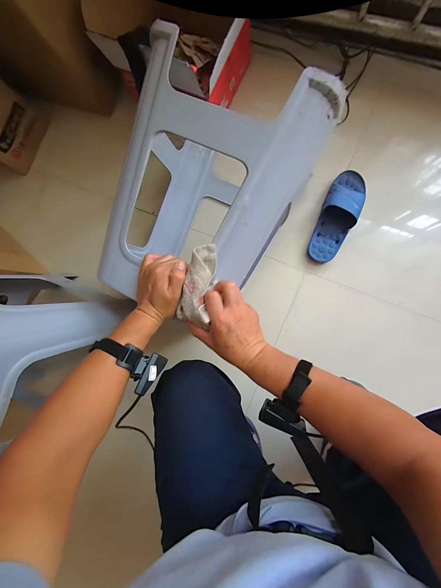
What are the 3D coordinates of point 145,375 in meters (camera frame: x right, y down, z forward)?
(-0.123, 0.133, 0.394)

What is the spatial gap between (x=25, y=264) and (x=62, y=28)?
689 mm

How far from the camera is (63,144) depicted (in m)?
0.877

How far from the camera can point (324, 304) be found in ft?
2.390

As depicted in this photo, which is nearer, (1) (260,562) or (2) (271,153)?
(1) (260,562)

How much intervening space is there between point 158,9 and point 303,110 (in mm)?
695

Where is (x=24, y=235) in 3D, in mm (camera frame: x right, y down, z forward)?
(-737, -220, 907)

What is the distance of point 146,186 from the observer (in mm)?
784

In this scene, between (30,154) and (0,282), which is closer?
(0,282)

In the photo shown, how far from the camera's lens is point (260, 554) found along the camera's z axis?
0.221 meters

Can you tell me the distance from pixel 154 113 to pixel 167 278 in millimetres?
314

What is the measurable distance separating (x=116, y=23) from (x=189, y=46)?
8.15 inches

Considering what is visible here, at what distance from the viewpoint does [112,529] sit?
1.954 ft

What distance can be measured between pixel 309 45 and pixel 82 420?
1113 mm

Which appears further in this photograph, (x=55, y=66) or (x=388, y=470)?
(x=55, y=66)

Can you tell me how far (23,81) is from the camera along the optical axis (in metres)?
0.773

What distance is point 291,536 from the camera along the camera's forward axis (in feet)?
0.820

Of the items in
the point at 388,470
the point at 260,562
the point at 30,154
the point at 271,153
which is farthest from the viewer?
the point at 30,154

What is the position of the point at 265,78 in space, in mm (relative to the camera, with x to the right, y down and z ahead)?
(149, -719, 803)

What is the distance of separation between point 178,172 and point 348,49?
63.6 centimetres

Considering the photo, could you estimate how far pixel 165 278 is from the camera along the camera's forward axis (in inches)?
16.06

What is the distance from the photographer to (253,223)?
0.445 metres

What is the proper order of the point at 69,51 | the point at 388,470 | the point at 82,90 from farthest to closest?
the point at 82,90 → the point at 69,51 → the point at 388,470
